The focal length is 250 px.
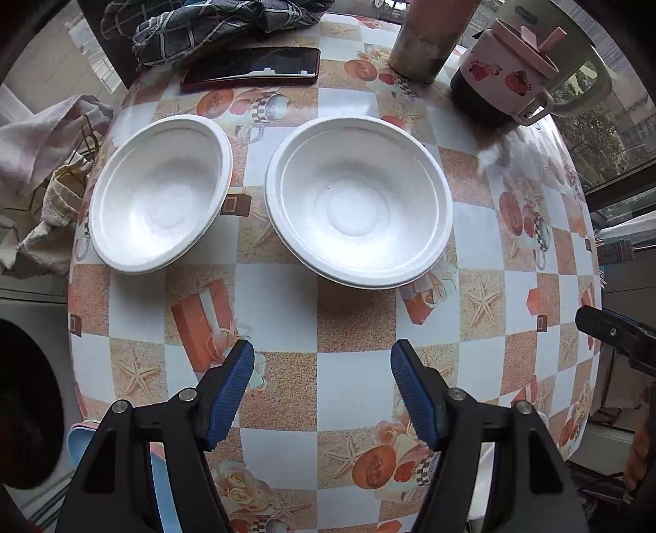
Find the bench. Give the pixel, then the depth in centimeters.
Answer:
(357, 324), 18.1 centimeters

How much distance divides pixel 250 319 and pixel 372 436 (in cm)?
13.4

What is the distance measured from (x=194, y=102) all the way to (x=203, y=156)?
0.341 ft

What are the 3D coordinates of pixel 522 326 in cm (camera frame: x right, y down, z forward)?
(20.7, 4.9, 19.8)

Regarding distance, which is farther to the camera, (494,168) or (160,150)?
(494,168)

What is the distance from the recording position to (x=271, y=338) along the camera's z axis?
17.5cm

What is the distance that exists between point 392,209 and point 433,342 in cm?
11.3

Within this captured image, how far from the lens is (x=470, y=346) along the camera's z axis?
0.19 metres

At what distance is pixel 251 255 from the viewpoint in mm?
180

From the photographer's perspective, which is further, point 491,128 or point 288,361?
point 491,128

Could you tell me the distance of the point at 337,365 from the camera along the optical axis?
176 mm

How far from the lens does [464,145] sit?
218 millimetres

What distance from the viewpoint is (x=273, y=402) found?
0.17 metres

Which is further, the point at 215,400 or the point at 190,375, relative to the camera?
the point at 190,375

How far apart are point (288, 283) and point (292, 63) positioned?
0.24 meters

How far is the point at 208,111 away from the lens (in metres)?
0.19

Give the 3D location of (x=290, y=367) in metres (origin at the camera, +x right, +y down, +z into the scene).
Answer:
(-0.023, 0.063, 0.173)

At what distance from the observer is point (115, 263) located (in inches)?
4.96
